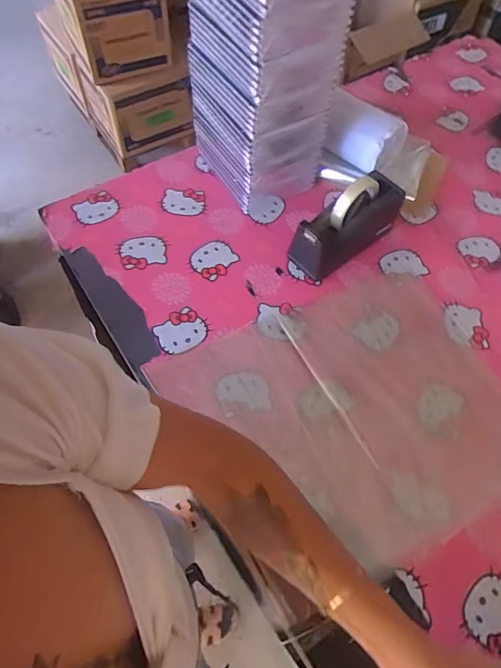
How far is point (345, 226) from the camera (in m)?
0.72
